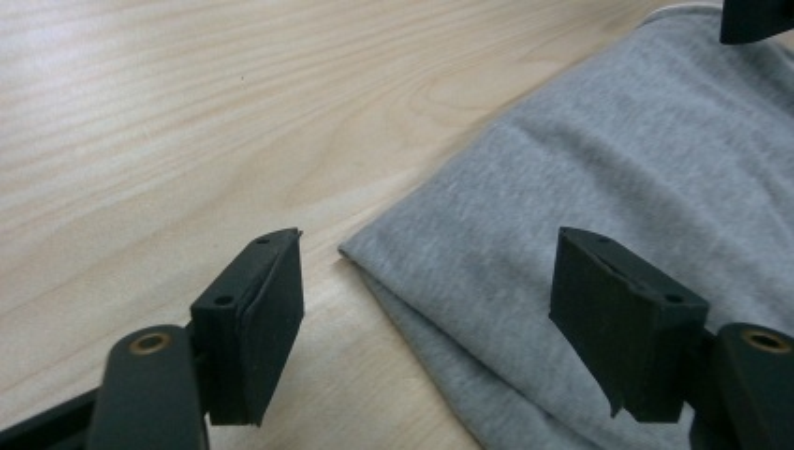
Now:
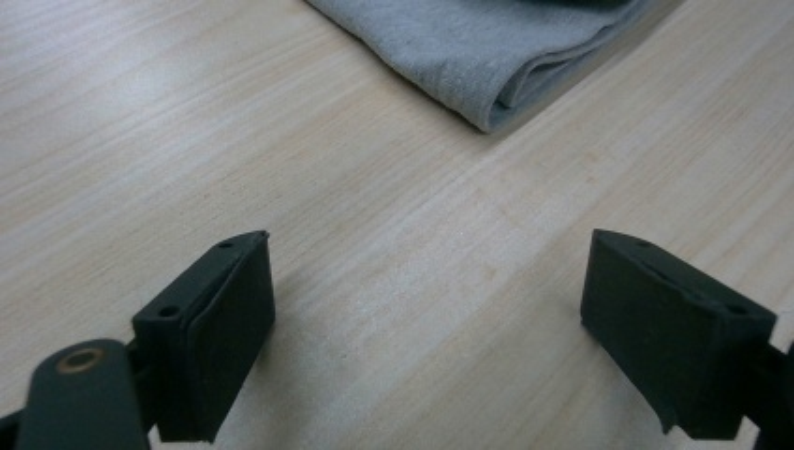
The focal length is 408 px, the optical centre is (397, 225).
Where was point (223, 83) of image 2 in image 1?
hidden
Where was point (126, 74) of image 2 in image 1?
[68, 277]
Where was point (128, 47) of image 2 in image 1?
[74, 233]
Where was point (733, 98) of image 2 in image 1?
hidden
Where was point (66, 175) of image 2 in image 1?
out of view
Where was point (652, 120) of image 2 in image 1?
hidden
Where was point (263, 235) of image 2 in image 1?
on the gripper
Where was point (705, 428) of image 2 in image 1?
on the gripper
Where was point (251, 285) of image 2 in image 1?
on the gripper
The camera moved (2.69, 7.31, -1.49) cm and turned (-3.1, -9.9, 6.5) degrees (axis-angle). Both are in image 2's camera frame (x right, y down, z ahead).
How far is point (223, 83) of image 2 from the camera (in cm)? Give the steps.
Same point in image 1: hidden, so can't triangulate
Depth by eye ≈ 14.5 cm
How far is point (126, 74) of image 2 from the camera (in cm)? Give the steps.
Same point in image 1: (68, 277)
Lens distortion: small
Corrected for the turn = (68, 277) rotated by (3.1, 9.9, -6.5) degrees = (178, 279)
Parallax in y = 279 - 74 = 205 px
Pixels from centre = 279 - 225 = 54 px
Depth = (focal length · move down - pixels from centre · move ahead) / parallax = (408 · 7.31 - 54 · (-1.49)) / 205 = (2982.48 - (-80.46)) / 205 = 3062.94 / 205 = 14.9 cm
